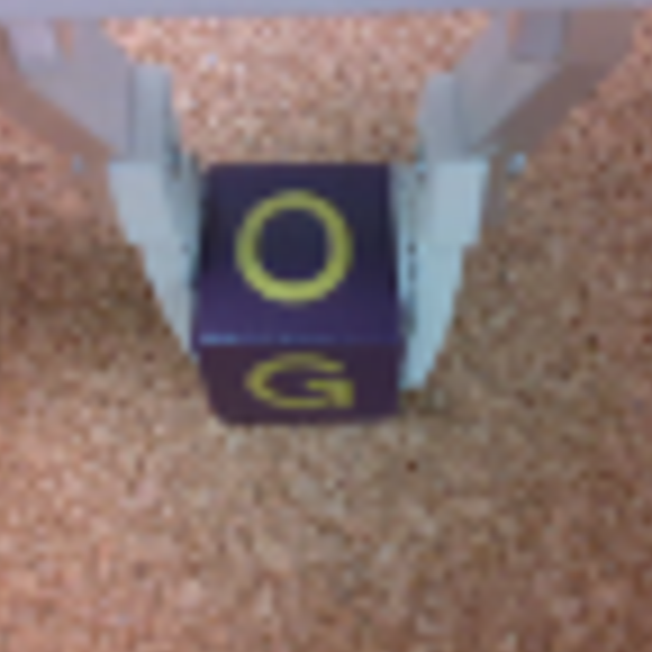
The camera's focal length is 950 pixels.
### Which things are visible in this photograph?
Gripper fingers, a lettered block, and a speckled brown surface

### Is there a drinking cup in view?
No, there is no drinking cup in view.

### How far from the camera would you say the purple block at pixel x=303, y=303 is?
~16.3 cm

### Is the spot at x=439, y=448 nearer the camera than the spot at x=58, y=194 is?
yes

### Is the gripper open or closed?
Partly open, with an object between its fingers

### camera to the spot at x=538, y=430 distance pls
~18.1 cm

